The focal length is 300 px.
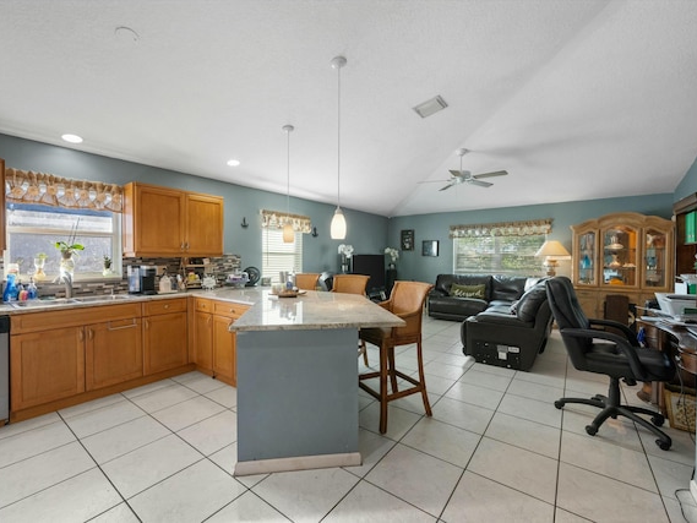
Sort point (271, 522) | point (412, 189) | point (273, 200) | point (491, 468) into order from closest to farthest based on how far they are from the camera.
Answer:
1. point (271, 522)
2. point (491, 468)
3. point (273, 200)
4. point (412, 189)

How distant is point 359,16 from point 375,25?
14 cm

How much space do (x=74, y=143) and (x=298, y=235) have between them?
3.13m

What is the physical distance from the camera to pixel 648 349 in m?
2.36

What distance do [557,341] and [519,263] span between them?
75.3 inches

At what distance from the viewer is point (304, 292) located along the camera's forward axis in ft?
10.2

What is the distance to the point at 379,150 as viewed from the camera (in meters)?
3.94

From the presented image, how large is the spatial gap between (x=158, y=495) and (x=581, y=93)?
4.62 m

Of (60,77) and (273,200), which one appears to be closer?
(60,77)

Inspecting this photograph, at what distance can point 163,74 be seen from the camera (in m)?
2.13

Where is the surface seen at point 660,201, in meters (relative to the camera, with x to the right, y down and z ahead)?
(5.01, -0.97, 5.05)

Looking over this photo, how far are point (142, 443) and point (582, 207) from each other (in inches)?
276

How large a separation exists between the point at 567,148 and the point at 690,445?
3.42m

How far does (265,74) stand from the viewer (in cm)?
228

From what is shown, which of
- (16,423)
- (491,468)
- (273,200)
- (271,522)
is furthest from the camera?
(273,200)

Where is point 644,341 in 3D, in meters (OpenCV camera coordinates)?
(2.53, 0.68, 2.68)

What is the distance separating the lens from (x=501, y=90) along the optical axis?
9.77 ft

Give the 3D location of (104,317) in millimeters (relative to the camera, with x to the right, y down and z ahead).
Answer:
(-2209, 509, 2648)

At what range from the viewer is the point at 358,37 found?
2086mm

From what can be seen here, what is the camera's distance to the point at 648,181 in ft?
15.5

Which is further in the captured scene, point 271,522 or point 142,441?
point 142,441

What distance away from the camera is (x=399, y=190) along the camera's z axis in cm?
572

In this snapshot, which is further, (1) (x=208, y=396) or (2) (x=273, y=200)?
(2) (x=273, y=200)
